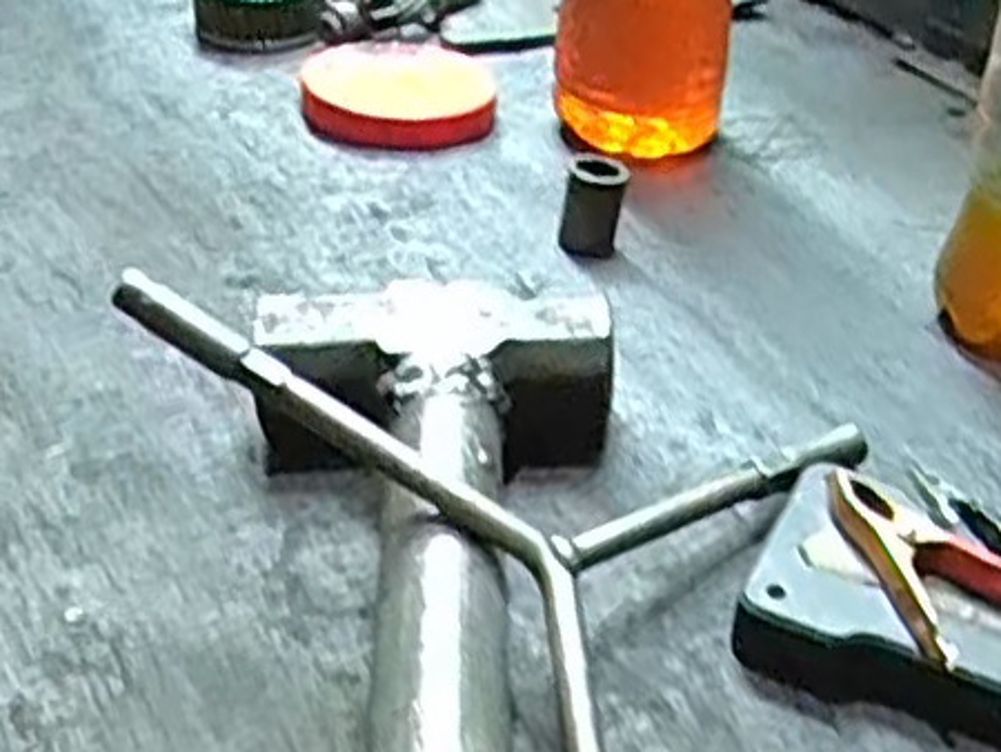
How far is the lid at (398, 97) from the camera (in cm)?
62.2
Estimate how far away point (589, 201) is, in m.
0.511
